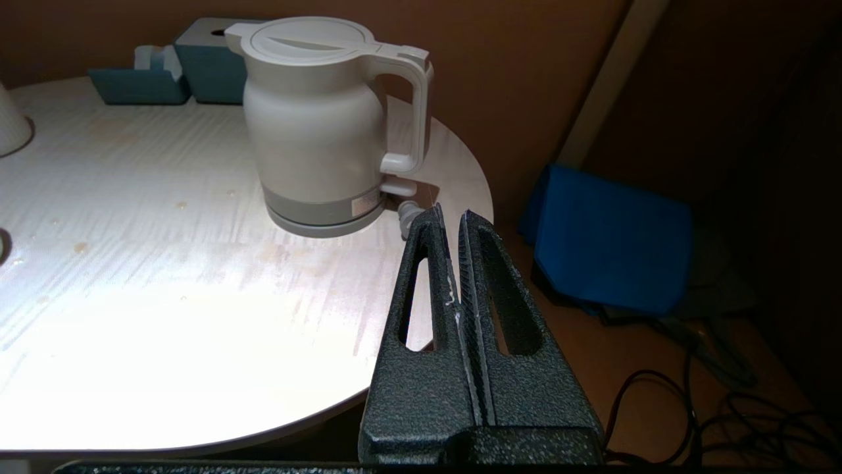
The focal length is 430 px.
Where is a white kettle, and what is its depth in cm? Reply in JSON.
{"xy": [317, 60], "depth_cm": 33.8}
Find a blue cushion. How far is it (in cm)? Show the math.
Pixel: (615, 231)
Endpoints: (537, 225), (690, 259)
Apparent span = √((690 − 537)² + (259 − 225)²) = 157 px
Real span ≈ 28.3 cm
Depth = focal length × real span / apparent span = 430 × 28.3 / 157 = 77.5 cm
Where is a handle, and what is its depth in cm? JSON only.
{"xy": [402, 61], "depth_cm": 35.8}
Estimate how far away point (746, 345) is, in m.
0.70
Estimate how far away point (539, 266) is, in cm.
74.4
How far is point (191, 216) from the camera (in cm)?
46.5
